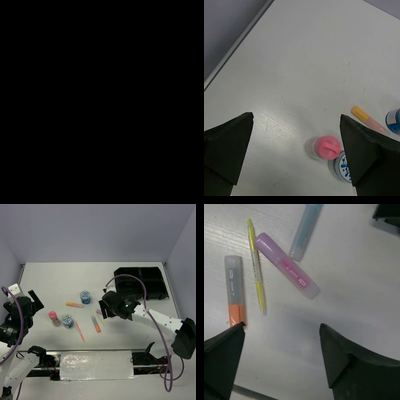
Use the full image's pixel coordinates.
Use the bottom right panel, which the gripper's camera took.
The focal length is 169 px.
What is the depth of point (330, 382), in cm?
11.5
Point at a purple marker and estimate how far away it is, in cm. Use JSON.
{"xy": [286, 266], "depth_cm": 24.1}
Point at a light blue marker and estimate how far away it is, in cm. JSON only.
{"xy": [303, 229], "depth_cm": 23.4}
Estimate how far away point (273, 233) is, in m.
0.248
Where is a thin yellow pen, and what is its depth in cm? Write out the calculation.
Pixel: (256, 273)
Endpoints: (249, 218), (264, 315)
Size in the image = √((264 - 249)² + (315 - 218)²) = 98 px
Physical size ≈ 14.6 cm
Depth = focal length × physical size / size in the image = 169 × 14.6 / 98 = 25.2 cm
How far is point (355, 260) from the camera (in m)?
0.251
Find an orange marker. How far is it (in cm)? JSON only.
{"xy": [234, 292], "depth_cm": 25.6}
